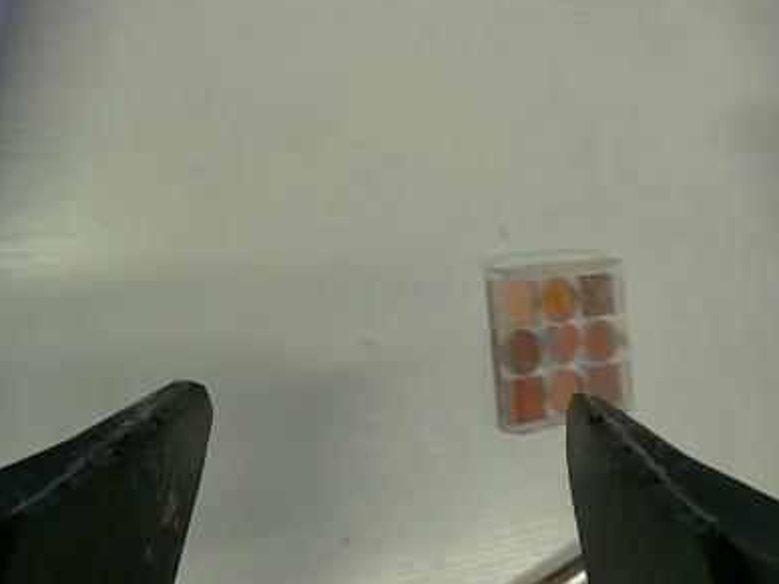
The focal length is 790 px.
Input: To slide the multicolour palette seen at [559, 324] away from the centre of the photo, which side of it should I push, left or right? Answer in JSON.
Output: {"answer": "left"}
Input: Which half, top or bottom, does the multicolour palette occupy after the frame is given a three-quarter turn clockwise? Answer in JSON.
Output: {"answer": "top"}
